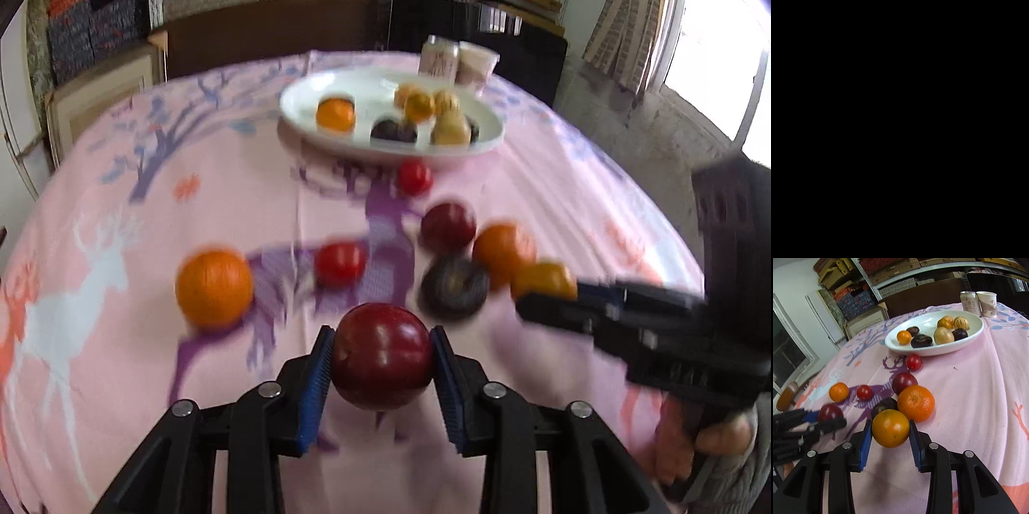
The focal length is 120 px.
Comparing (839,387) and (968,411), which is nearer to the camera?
(968,411)

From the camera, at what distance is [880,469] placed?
0.388ft

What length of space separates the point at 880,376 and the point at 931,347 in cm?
12.2

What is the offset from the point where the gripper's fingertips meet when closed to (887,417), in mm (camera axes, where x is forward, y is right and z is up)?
(-22, -2, 15)

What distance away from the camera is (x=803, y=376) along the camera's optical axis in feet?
3.260

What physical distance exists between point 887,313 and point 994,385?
4.068 feet

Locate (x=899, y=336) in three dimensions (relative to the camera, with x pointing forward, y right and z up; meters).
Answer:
(0.288, -0.004, 0.126)

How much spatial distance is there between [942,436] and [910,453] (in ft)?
0.134

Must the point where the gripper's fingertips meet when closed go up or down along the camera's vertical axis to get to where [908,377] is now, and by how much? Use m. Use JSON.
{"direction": "up", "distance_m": 0.055}

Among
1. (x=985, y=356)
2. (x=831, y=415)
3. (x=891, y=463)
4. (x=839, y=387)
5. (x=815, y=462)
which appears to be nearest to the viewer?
(x=815, y=462)

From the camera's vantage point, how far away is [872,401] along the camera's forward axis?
0.210 meters

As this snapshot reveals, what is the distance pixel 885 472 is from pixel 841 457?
8.0 cm

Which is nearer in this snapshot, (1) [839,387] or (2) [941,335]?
(2) [941,335]

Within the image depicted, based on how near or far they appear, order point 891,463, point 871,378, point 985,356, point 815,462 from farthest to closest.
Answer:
point 871,378, point 985,356, point 891,463, point 815,462

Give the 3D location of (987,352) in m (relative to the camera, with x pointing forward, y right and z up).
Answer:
(0.180, 0.164, 0.065)

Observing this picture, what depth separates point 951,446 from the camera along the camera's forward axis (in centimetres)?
11.0

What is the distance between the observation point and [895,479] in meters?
0.104

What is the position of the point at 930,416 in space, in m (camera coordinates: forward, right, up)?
(0.135, 0.034, -0.035)

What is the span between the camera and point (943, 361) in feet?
0.694

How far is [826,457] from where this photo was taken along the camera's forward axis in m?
0.061

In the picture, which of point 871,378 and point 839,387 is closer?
point 839,387

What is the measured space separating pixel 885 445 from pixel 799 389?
1.237m

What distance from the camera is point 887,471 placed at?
113 mm

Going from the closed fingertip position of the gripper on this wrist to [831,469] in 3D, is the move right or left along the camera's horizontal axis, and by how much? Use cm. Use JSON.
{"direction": "left", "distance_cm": 2.8}

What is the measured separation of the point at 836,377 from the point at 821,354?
1140 mm

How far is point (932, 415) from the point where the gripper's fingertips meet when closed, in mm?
55

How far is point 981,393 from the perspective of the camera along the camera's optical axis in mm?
137
